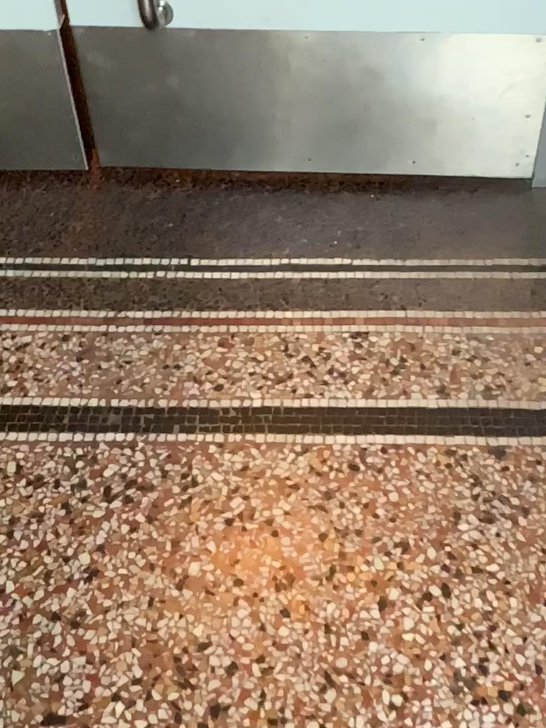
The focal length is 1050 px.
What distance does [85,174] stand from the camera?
2038mm

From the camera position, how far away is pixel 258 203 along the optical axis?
199 cm

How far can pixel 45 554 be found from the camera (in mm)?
1500

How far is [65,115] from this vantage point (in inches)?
77.0

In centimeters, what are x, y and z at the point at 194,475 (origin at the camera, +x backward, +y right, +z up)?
(-158, -12, -17)

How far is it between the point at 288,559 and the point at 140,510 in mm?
233

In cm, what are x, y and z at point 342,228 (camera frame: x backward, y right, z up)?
(-194, 13, 25)

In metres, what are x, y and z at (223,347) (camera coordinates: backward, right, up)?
(-1.75, -0.08, 0.03)

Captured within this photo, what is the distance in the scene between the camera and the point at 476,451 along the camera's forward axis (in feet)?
5.20

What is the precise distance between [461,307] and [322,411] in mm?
329

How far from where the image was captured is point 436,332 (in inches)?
68.9

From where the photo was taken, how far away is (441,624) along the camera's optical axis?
4.60 ft

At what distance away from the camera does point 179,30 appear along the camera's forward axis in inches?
70.8

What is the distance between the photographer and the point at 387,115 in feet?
6.23
